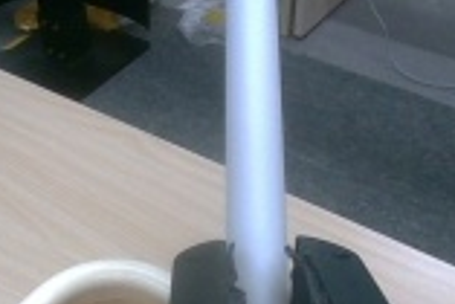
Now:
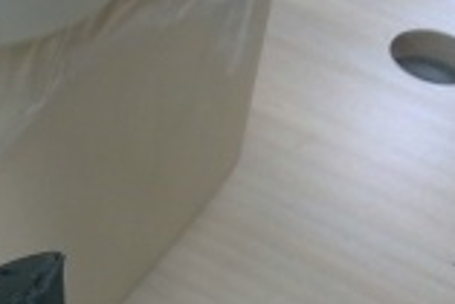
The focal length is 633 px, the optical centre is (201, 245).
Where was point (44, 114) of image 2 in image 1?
out of view
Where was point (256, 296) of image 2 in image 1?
out of view
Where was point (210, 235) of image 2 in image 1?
out of view
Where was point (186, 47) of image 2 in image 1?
out of view
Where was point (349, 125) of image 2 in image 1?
out of view
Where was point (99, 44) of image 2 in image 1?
out of view
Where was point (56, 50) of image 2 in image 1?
out of view
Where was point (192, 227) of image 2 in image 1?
out of view
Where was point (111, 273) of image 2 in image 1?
out of view
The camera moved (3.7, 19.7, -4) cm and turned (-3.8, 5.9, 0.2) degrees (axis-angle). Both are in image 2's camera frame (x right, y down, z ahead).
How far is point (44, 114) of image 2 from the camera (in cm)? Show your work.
Match in image 1: out of view, so can't triangulate
Depth by eye ≈ 14.4 cm
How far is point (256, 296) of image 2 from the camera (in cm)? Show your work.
Match in image 1: out of view, so can't triangulate
Depth by eye ≈ 24.4 cm
